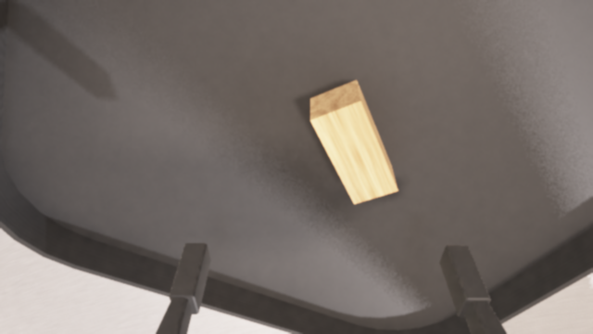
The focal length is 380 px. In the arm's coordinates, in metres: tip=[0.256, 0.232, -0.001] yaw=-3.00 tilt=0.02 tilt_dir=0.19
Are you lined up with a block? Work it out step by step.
Block: at (353, 142)
Going straight down, the gripper lands at: (322, 180)
Offset right in the picture: about 0.010 m
Offset up in the picture: about 0.034 m
Picture right, in the arm's axes = (cos(yaw), sin(yaw)) = (cos(-3.00), sin(-3.00)) = (-0.990, -0.141)
Picture up, in the arm's axes = (-sin(yaw), cos(yaw)) = (0.141, -0.990)
Move = offset right * picture right + offset up * picture up = 0.010 * (-0.990, -0.141) + 0.034 * (0.141, -0.990) = (-0.005, -0.035) m
New position = tip + move = (0.256, 0.232) + (-0.005, -0.035) = (0.251, 0.197) m
Distance to move = sqrt((-0.005)^2 + (-0.035)^2) = 0.035 m
Lined up (within 0.02 m)? 0.035 >= 0.02, so no
